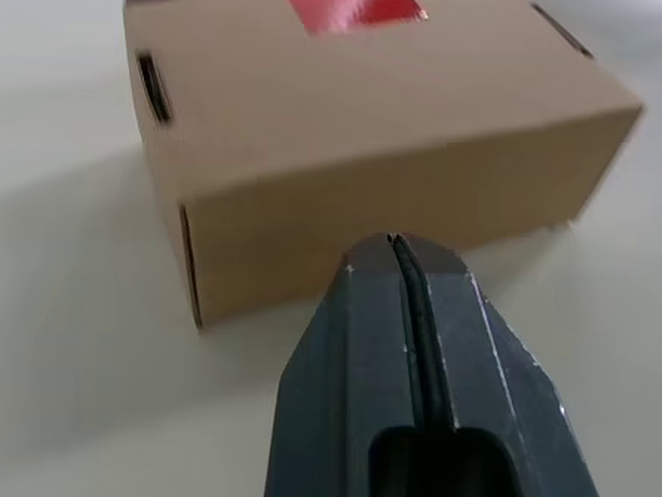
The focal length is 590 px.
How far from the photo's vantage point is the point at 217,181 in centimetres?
13.3

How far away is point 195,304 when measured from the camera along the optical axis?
0.166 meters

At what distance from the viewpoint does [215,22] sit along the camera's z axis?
180mm

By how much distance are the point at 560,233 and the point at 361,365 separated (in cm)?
17.2

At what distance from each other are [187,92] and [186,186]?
1.43 inches

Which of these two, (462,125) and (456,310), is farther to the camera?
(462,125)

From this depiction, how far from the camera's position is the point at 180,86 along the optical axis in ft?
0.514

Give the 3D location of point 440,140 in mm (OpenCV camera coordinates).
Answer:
(28, -28, 149)

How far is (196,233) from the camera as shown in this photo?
14.1cm

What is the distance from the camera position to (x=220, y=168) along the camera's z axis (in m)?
0.135

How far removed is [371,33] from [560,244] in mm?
100

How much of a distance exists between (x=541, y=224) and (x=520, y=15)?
0.245ft

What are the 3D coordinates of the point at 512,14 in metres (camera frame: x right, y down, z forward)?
(0.064, -0.083, 0.200)

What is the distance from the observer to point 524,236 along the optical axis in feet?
0.686

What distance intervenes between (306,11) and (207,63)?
44 mm

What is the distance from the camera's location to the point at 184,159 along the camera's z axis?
0.136 meters

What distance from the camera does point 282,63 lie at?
0.547ft

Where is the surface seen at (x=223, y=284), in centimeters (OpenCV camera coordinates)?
(-2.9, 1.0, 16.1)

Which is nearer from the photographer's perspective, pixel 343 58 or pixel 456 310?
pixel 456 310
